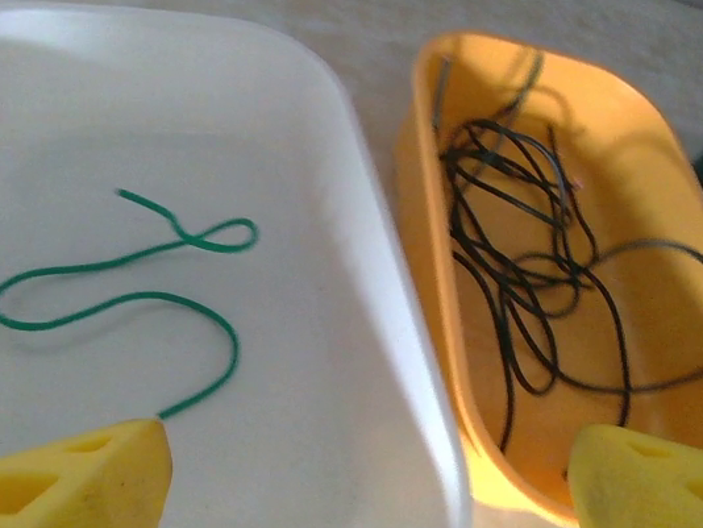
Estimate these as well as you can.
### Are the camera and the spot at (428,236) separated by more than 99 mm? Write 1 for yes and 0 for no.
1

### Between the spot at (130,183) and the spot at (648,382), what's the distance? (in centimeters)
28.5 cm.

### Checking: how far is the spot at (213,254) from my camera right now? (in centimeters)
24.1 cm.

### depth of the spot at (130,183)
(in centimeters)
24.6 cm.

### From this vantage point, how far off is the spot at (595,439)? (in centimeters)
8.5 cm.

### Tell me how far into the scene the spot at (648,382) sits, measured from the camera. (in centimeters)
27.4 cm.

